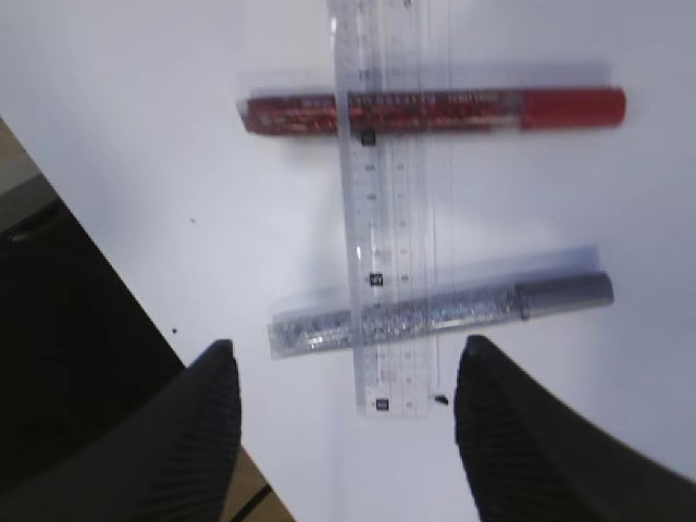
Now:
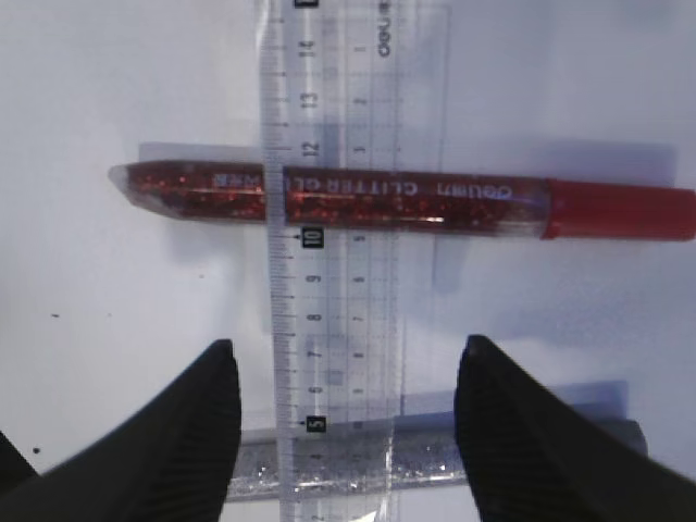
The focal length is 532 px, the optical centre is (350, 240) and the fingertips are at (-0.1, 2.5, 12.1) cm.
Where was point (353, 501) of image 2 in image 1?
[405, 345]
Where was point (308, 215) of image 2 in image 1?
[364, 124]
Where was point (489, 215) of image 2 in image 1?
[484, 112]
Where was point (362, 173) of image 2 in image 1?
[398, 92]
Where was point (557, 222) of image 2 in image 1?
[529, 118]
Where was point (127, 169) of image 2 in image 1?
[247, 103]
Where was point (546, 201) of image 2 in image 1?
[520, 102]
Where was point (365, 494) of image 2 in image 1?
[413, 336]
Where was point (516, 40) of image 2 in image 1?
out of view
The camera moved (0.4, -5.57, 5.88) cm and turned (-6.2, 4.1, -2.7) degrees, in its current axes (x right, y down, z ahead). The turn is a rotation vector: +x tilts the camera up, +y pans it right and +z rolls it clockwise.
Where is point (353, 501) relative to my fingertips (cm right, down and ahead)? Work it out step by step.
Match in image 1: (405, 345)
Lens distortion: small
Corrected for the turn = (405, 345) rotated by (6.2, -4.1, 2.7) degrees = (363, 287)
Parallax in y = 287 - 501 = -214 px
Pixels from centre = 287 - 240 = 47 px
Depth = (focal length * move down - pixels from centre * move ahead) / parallax = (532 * (-5.57) - 47 * 5.88) / (-214) = (-2963.24 - 276.36) / (-214) = -3239.6 / (-214) = 15.1 cm
Right of the camera = (x - centre x) * depth / focal length = (353 - 350) * 15.1 / 532 = 0.1 cm
Down from the camera = (y - centre y) * depth / focal length = (501 - 240) * 15.1 / 532 = 7.4 cm
Offset = (right, down, depth) - fingertips = (0.1, 7.4, 15.1) - (-0.1, 2.5, 12.1) = (0.2, 4.9, 3.0) cm
If I closed now, would that point be between the fingertips? no
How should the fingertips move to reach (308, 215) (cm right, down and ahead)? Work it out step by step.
Match in image 1: (364, 124)
Lens distortion: small
Corrected for the turn = (364, 124) rotated by (6.2, -4.1, 2.7) degrees = (333, 62)
Parallax in y = 62 - 215 = -153 px
Pixels from centre = 62 - 240 = -178 px
Depth = (focal length * move down - pixels from centre * move ahead) / parallax = (532 * (-5.57) - (-178) * 5.88) / (-153) = (-2963.24 - (-1046.64)) / (-153) = -1916.6 / (-153) = 12.5 cm
Right of the camera = (x - centre x) * depth / focal length = (308 - 350) * 12.5 / 532 = -1.0 cm
Down from the camera = (y - centre y) * depth / focal length = (215 - 240) * 12.5 / 532 = -0.6 cm
Offset = (right, down, depth) - fingertips = (-1.0, -0.6, 12.5) - (-0.1, 2.5, 12.1) = (-0.9, -3.1, 0.4) cm
If I closed now, would that point be between the fingertips? no
